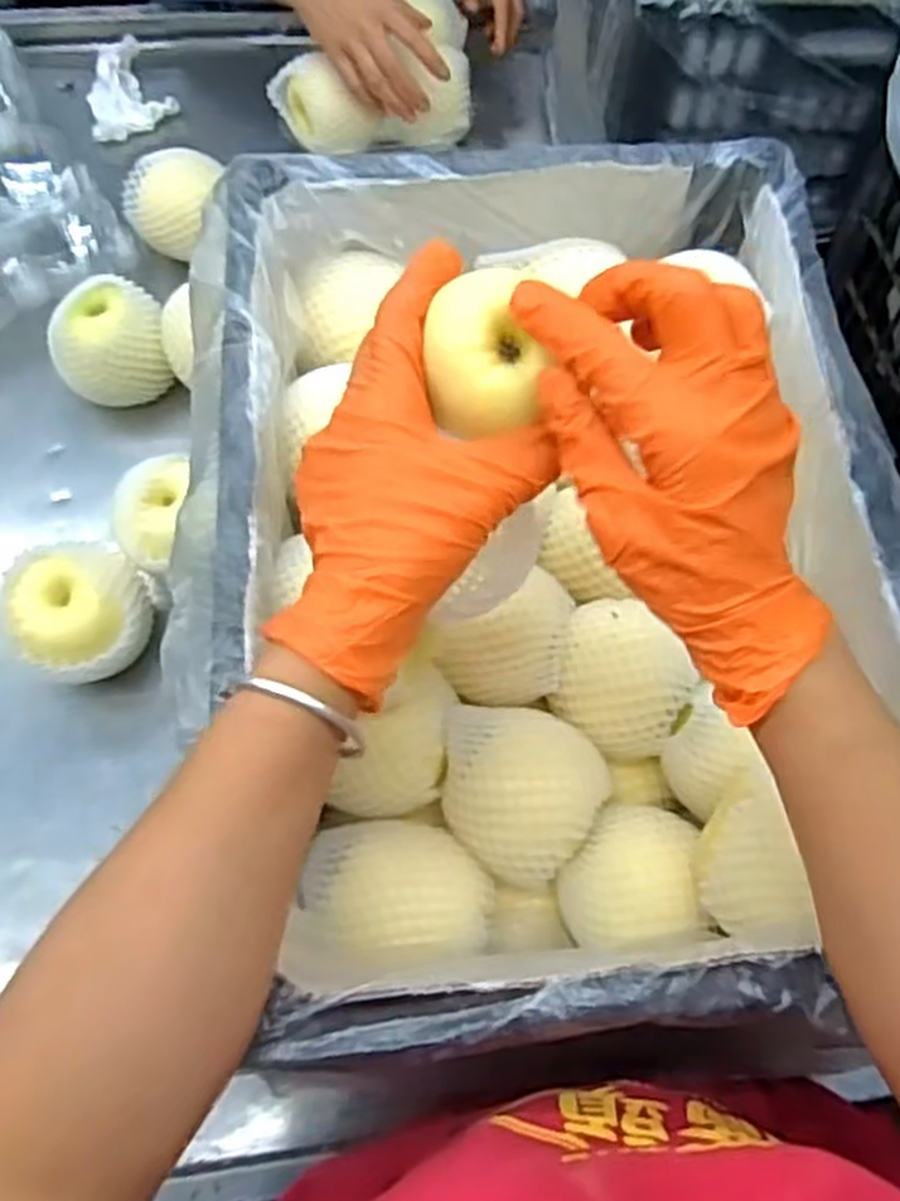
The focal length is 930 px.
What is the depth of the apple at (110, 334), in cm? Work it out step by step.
Endpoints: (110, 274), (110, 410)
Actual size ≈ 11.0 cm
Apparent size = 410 − 274 = 136 px
Distance = focal length × actual size / apparent size = 930 × 11.0 / 136 = 75.2 cm
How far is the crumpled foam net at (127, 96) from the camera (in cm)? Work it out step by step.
Endpoints: (99, 47), (154, 132)
Actual size ≈ 9.9 cm
Apparent size = √((154 − 99)² + (132 − 47)²) = 101 px
Distance = focal length × actual size / apparent size = 930 × 9.9 / 101 = 91.2 cm
